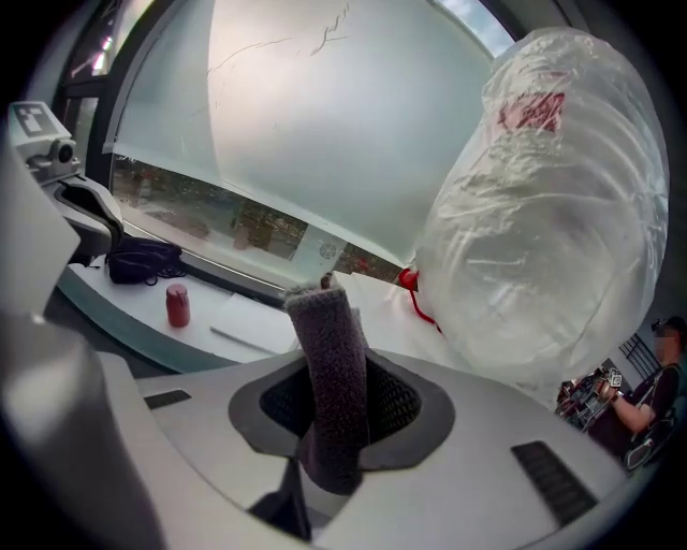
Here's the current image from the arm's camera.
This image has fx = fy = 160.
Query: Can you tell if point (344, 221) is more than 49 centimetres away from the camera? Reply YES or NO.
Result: YES
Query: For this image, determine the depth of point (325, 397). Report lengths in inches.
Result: Estimated at 2.8 inches.
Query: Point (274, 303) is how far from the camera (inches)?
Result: About 26.7 inches from the camera.
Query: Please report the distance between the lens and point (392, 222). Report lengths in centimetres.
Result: 66.7 centimetres, roughly.
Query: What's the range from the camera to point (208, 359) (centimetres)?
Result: It's 40.1 centimetres away.
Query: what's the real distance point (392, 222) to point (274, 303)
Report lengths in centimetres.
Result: Around 62.4 centimetres.
